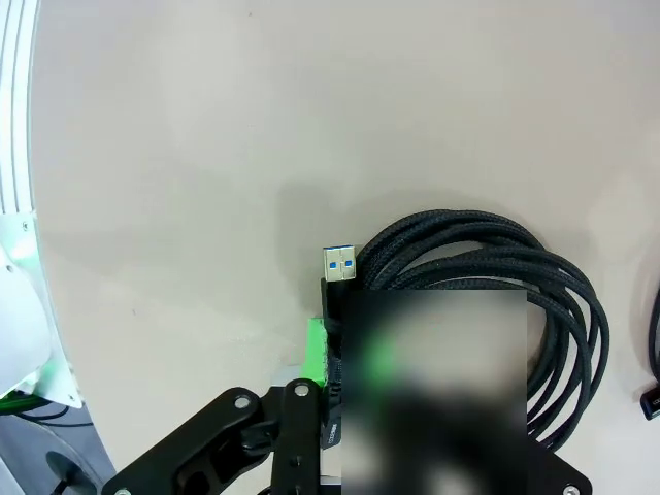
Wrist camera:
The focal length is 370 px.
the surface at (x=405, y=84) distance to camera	13.1 centimetres
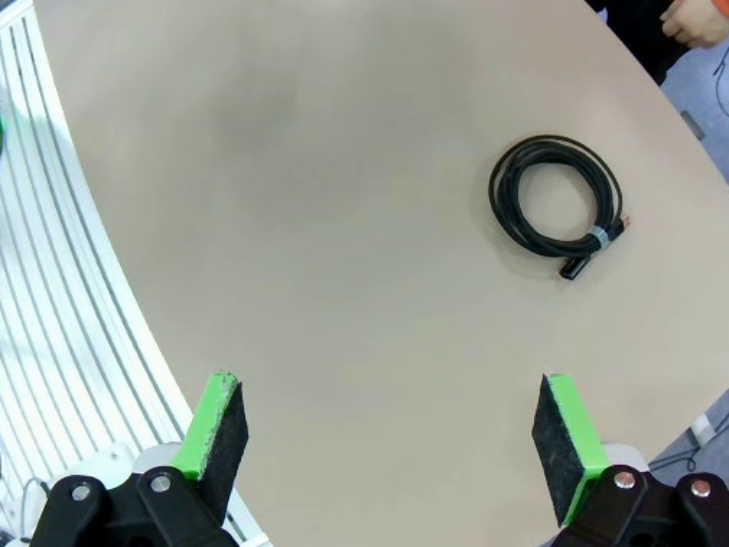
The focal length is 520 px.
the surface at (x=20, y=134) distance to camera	68.2 centimetres
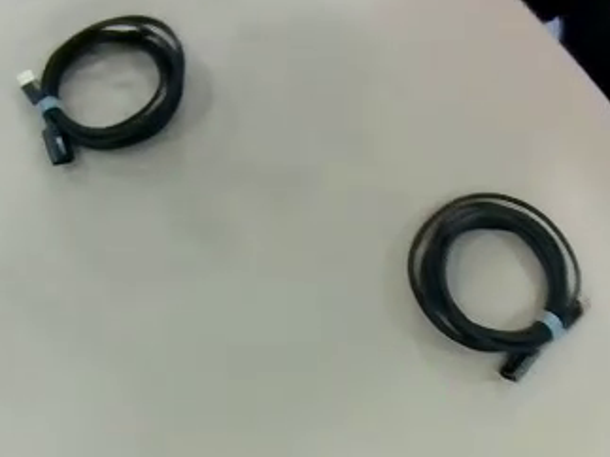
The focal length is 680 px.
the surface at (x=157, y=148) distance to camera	52.9 centimetres
